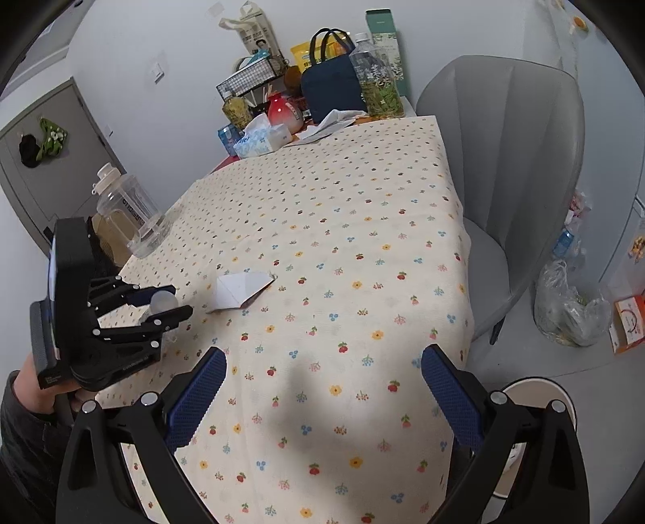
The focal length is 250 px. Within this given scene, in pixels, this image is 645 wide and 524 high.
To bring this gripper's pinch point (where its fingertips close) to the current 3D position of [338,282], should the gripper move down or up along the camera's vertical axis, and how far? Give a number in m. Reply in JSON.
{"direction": "up", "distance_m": 0.031}

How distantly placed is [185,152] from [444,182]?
55.58 inches

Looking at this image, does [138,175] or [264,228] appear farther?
[138,175]

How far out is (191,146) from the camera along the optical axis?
3.603 feet

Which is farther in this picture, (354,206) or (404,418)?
(354,206)

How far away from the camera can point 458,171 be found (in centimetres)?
55.5

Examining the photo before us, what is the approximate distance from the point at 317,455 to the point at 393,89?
0.637 m

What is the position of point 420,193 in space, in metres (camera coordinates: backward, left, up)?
(-0.258, -0.112, 0.096)

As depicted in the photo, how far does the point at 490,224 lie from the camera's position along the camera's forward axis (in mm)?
537

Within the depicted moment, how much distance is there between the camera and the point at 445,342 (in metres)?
0.149

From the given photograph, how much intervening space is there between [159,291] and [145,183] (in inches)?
69.89

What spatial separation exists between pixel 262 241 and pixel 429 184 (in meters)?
0.217

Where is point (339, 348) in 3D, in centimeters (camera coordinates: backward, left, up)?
(-17.3, -1.2, -5.2)

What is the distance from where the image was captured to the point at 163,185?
137.4 cm

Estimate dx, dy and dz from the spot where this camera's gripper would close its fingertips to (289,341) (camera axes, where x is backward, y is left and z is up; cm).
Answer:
(-6.2, 2.8, -1.5)

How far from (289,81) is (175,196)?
1.154 meters

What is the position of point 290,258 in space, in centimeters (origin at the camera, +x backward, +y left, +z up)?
(-25.9, 3.4, 1.9)

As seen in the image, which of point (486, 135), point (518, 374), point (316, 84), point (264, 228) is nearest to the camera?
point (264, 228)

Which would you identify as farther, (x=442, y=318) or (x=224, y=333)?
(x=224, y=333)

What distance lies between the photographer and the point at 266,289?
0.240m

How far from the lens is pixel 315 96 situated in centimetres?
54.5

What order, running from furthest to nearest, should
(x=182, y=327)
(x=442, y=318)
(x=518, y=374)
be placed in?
1. (x=518, y=374)
2. (x=182, y=327)
3. (x=442, y=318)

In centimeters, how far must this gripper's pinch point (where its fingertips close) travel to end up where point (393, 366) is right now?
5.5

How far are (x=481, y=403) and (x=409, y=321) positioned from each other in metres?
0.106

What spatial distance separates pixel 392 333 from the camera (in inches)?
6.54

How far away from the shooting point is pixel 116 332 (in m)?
0.150

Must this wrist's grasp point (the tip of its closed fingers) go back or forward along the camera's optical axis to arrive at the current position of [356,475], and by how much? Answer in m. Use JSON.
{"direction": "back", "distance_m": 0.019}
